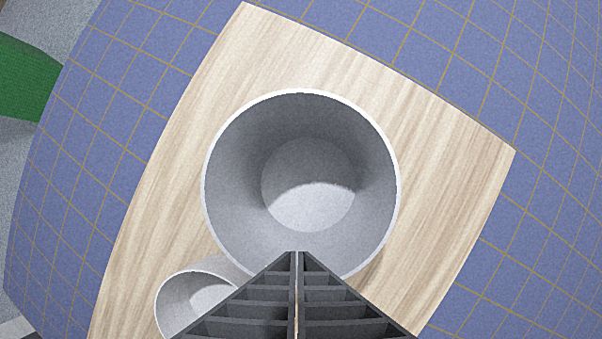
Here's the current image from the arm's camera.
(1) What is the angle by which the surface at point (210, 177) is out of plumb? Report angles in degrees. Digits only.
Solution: 0
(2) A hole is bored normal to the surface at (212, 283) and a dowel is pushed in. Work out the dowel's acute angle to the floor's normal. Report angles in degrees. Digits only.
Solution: 0
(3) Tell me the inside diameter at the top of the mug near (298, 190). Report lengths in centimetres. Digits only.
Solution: 8.5
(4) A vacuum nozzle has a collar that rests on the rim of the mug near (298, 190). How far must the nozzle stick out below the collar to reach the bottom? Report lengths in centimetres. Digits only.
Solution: 9.7
